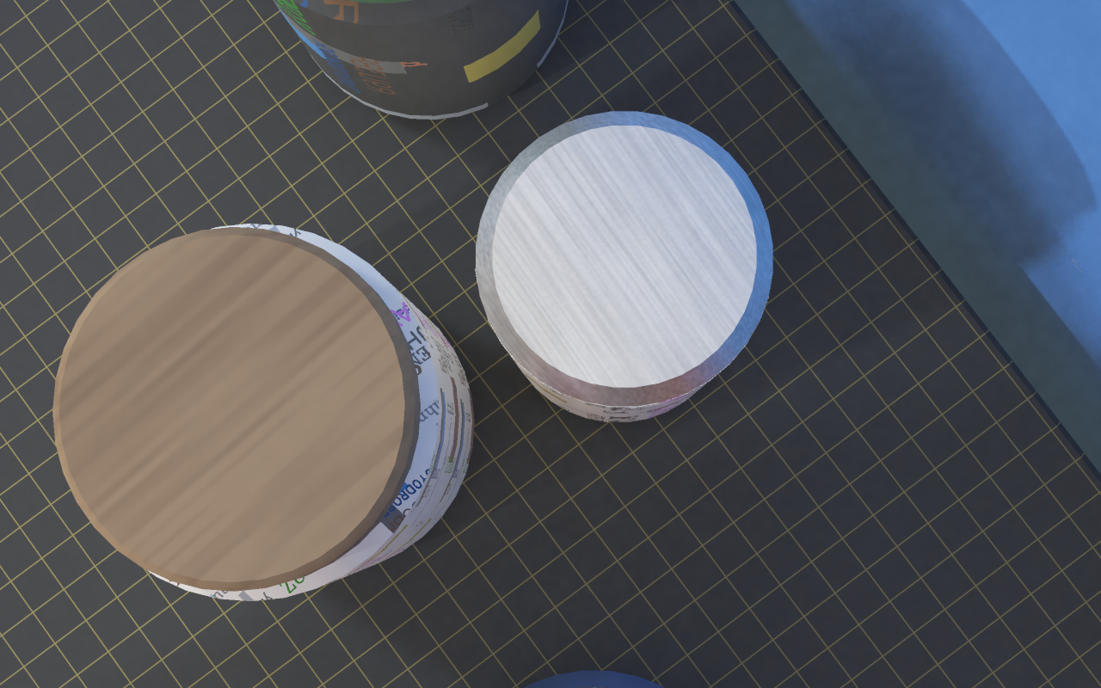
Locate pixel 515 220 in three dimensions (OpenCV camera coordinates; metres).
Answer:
(-0.008, -0.027, 0.376)

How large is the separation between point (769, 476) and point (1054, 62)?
15.7 centimetres

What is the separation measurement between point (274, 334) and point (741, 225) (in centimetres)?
10.4

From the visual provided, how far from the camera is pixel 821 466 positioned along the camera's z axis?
49.2 cm

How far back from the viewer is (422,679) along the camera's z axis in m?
0.490

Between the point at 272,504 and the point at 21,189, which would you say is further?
the point at 21,189

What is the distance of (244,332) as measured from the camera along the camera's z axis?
14.25 inches

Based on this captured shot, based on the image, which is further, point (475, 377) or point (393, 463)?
point (475, 377)

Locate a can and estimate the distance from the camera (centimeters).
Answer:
(624, 263), 37.5 centimeters

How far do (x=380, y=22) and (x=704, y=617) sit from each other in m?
0.198

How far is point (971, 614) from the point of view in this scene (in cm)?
48.7

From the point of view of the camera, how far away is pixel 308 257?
363 millimetres

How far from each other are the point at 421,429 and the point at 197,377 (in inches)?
1.97

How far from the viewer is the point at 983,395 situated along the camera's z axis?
492 mm

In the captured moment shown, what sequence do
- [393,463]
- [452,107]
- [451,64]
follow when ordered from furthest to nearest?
[452,107] → [451,64] → [393,463]

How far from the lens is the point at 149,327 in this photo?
1.190 ft

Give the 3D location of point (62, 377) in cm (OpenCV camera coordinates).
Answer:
(-10.3, 0.7, 36.2)

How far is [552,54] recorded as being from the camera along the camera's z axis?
0.503 meters
